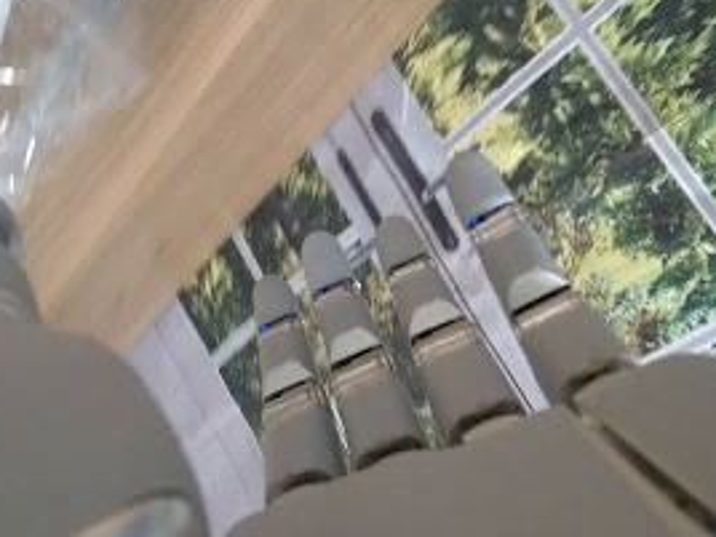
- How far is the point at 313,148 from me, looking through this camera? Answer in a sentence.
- The camera sees the point at 313,148 at a depth of 21.0 in.
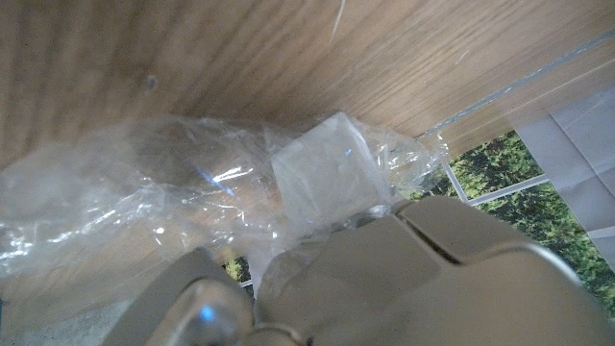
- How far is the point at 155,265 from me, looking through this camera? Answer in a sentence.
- The camera sees the point at 155,265 at a depth of 13.4 in.
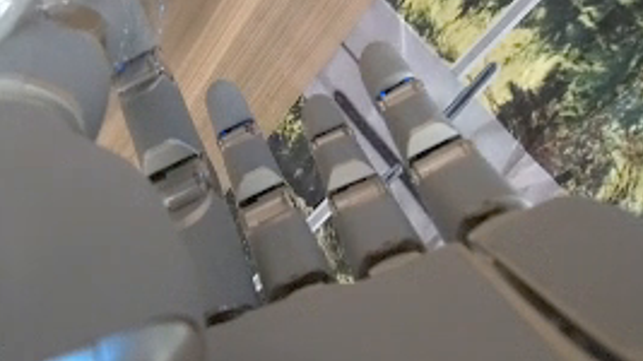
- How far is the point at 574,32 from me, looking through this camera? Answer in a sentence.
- The camera sees the point at 574,32 at a depth of 14.8 in.
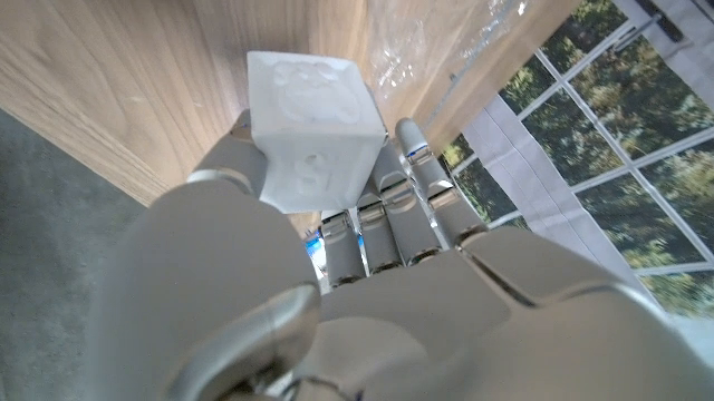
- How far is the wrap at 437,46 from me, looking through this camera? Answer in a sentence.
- The camera sees the wrap at 437,46 at a depth of 12.1 in.
